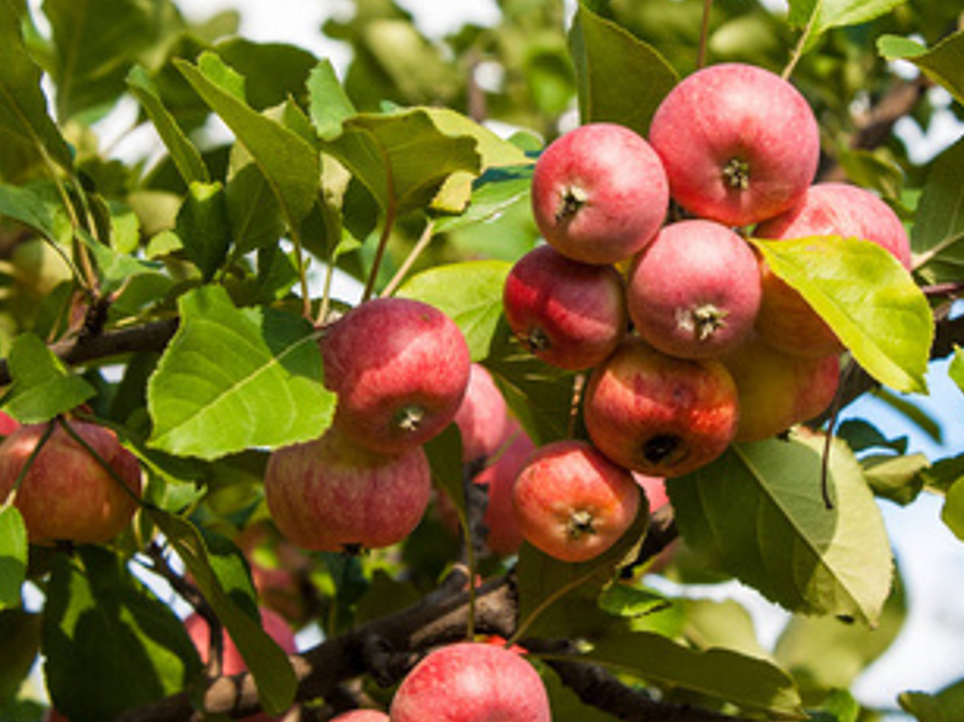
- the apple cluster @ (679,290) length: 12.3 cm
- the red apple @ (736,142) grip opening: 4.0 cm
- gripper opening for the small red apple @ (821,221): 4.3 cm
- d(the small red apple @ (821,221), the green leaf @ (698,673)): 13.2 cm
